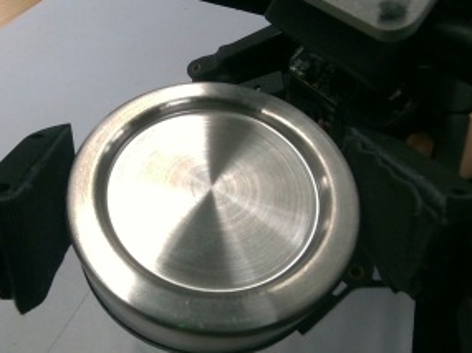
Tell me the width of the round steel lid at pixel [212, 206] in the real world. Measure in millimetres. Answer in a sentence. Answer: The width of the round steel lid at pixel [212, 206] is 69 mm.
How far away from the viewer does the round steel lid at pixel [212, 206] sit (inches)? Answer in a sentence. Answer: From the viewpoint of this photo, the round steel lid at pixel [212, 206] is 3 in away.
